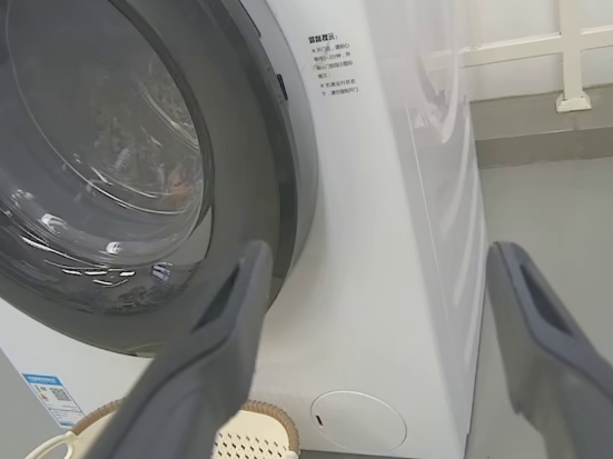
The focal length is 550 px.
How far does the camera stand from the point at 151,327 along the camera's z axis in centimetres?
52.3

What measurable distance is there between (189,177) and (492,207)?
641 mm

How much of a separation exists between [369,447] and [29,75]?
49.2cm

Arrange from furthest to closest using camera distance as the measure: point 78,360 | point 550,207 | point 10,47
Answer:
point 550,207 → point 78,360 → point 10,47

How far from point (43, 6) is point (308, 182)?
26.7 cm

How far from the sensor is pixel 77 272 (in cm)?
55.2

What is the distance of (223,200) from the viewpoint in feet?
1.416

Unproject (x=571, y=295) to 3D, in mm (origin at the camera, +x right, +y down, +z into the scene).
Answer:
(366, 91, 742)

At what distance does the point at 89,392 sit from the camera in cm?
70.3

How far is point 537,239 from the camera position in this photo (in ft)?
2.820

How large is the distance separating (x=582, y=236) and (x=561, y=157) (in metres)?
0.248

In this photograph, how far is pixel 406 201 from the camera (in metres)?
0.412

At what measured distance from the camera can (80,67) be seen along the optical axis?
47.9 centimetres

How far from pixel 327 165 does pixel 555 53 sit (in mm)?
831

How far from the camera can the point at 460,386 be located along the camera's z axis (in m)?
0.568

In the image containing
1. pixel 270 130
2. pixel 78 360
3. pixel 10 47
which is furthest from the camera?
pixel 78 360

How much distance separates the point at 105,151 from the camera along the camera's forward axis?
1.740 feet

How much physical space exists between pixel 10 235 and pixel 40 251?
0.102 ft

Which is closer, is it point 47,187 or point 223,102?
point 223,102

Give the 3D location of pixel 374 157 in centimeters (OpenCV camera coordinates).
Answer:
(5.0, -5.3, 39.7)

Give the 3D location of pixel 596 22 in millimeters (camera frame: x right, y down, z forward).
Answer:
(563, -399, 979)

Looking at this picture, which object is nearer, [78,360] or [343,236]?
[343,236]

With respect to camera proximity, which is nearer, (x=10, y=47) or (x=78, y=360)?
(x=10, y=47)
